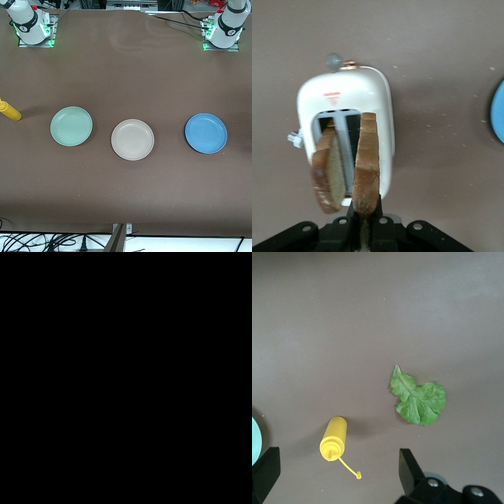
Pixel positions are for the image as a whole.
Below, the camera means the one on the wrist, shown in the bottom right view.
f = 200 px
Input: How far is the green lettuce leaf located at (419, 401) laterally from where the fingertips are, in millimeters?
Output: Right: 175 mm.
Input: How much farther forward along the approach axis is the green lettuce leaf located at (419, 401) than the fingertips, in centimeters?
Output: ~34.3 cm.
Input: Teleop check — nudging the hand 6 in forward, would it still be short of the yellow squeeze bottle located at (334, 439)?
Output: Yes.
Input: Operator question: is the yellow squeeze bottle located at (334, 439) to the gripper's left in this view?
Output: Yes.
